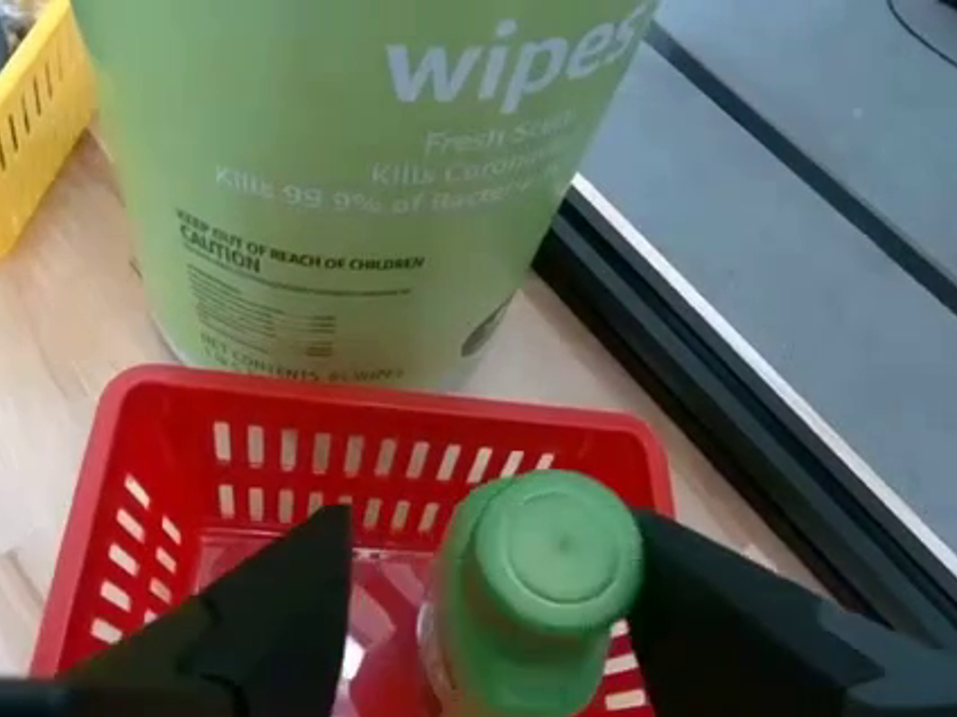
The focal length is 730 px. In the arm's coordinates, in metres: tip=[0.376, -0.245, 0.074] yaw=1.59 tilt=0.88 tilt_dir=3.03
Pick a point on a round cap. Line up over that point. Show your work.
Round cap: at (522, 596)
Going straight down, the gripper lands at: (487, 534)
Gap right in the picture ≈ 0.000 m
Gap up in the picture ≈ -0.014 m
Picture right, in the arm's axes = (cos(yaw), sin(yaw)) = (cos(1.59), sin(1.59)) = (-0.019, 1.000)
Picture up, in the arm's axes = (-sin(yaw), cos(yaw)) = (-1.000, -0.019)
Move = gap right · picture right + gap up · picture up = 0.000 · (-0.019, 1.000) + (-0.014) · (-1.000, -0.019) = (0.014, 0.000) m
Target = tip + move = (0.376, -0.245) + (0.014, 0.000) = (0.390, -0.245) m
Distance to move = √(0.014² + 0.000²) = 0.014 m
Lined up before moving (within 0.02 m)? 0.014 < 0.02, so yes
